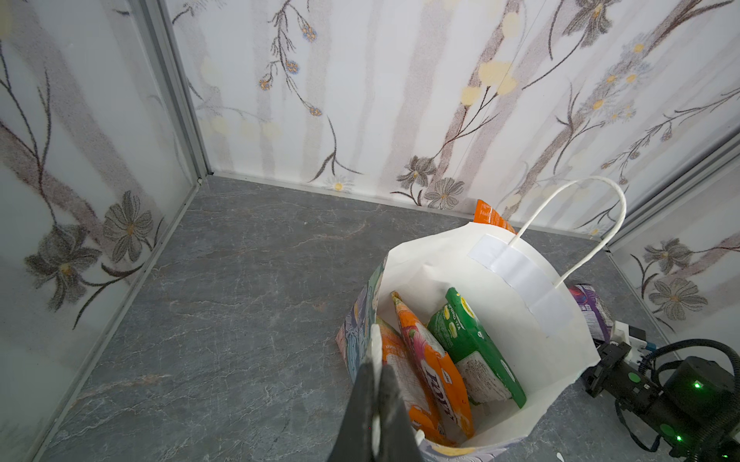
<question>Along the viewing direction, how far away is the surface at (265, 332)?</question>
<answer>The depth of the surface at (265, 332) is 40.6 cm.</answer>
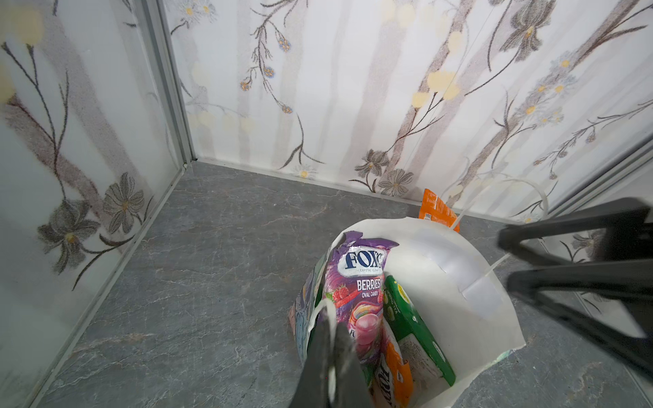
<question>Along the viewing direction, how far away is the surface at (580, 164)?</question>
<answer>The depth of the surface at (580, 164) is 66.3 cm.</answer>
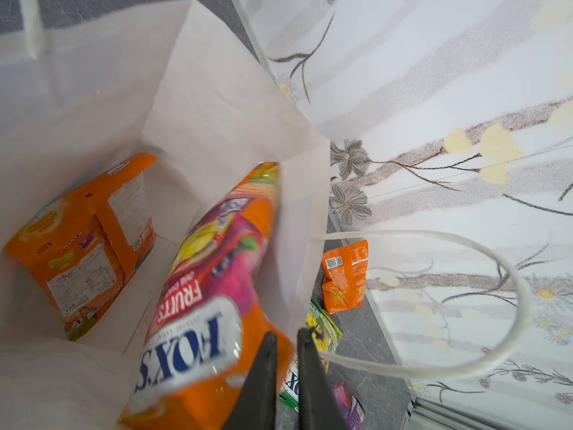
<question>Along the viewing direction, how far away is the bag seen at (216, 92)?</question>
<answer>The depth of the bag seen at (216, 92) is 15.1 cm.</answer>
